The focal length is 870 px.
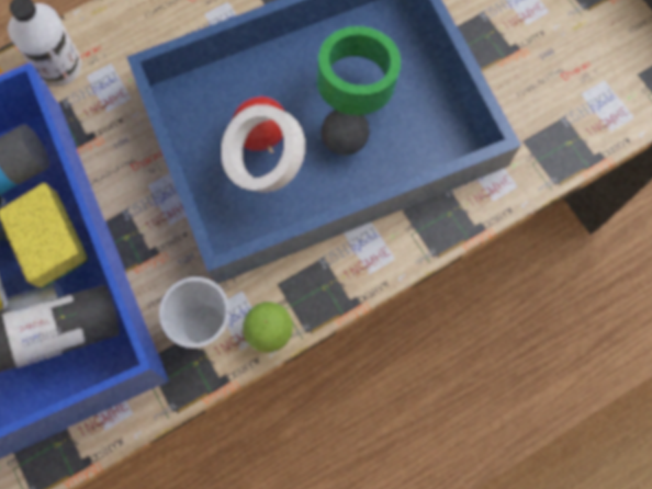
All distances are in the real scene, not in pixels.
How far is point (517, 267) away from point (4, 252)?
1009 millimetres

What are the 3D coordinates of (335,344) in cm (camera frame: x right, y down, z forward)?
(1.7, 18.9, 168.2)

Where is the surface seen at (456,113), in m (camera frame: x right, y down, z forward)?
(0.169, -0.171, 1.131)

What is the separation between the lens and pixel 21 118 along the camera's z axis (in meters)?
1.112

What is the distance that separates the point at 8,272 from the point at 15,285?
2.0 centimetres

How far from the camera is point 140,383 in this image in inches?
38.40

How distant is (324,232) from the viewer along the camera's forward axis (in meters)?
1.048

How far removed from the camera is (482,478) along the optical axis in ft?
5.323

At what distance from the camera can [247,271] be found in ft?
3.510

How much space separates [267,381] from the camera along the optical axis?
166.3 centimetres

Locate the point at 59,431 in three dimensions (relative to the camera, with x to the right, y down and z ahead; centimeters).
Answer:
(-31.1, 21.7, 102.1)

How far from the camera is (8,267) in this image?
107.3cm

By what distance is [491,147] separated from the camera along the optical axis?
1.042 meters

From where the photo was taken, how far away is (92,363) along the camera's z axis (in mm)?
1043
